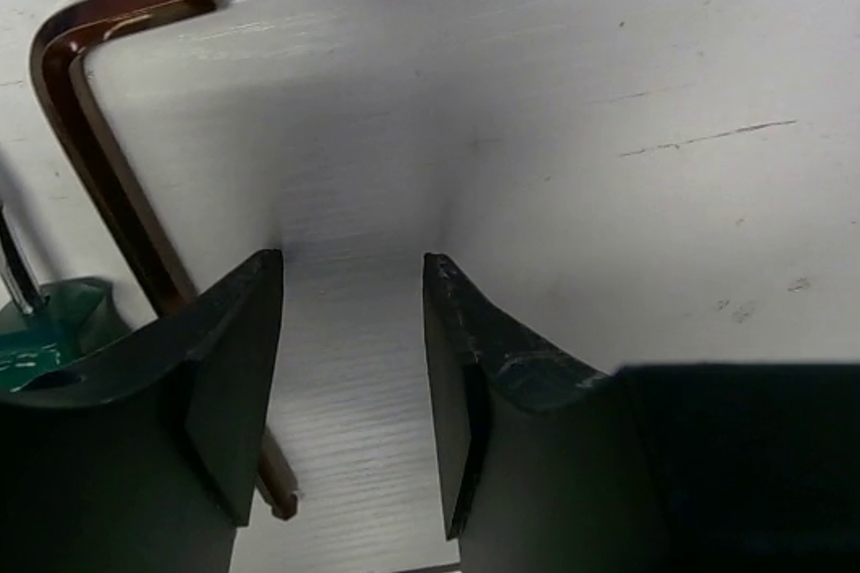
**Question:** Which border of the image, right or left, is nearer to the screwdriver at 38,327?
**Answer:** left

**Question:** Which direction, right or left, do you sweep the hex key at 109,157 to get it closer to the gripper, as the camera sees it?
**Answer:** right

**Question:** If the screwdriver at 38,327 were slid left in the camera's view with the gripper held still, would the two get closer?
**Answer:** no

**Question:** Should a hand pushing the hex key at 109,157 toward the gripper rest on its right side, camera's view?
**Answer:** no

